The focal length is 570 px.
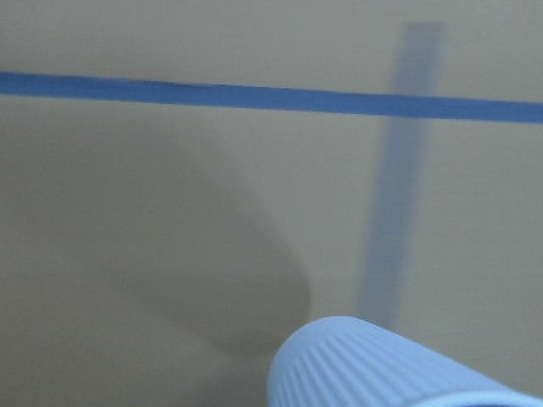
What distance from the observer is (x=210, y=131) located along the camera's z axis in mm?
254

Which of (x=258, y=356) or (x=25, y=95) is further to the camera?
(x=258, y=356)

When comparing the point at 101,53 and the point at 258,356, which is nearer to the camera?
the point at 101,53

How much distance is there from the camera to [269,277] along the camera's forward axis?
0.875 feet

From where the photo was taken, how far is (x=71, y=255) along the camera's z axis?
0.25 m

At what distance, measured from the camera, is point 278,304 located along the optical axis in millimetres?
269

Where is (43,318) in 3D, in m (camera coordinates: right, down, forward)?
(-0.101, 0.051, 0.249)

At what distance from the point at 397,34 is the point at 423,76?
0.02 metres

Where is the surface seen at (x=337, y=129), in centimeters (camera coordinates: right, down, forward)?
(3.0, -3.4, 26.5)

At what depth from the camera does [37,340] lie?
24.9 cm

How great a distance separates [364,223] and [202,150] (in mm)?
84

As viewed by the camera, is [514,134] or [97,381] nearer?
[97,381]

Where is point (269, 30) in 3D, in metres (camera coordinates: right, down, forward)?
(-0.001, -0.077, 0.253)

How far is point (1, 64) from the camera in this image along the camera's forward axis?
234 mm

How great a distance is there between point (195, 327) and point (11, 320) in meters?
0.08

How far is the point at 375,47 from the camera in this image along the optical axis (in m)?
0.26

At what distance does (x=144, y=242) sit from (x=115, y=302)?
3.0cm

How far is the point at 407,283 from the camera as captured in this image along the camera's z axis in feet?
0.92

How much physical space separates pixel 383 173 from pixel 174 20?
0.12 meters

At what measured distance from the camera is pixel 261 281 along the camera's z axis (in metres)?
0.27

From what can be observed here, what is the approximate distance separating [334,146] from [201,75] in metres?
0.07
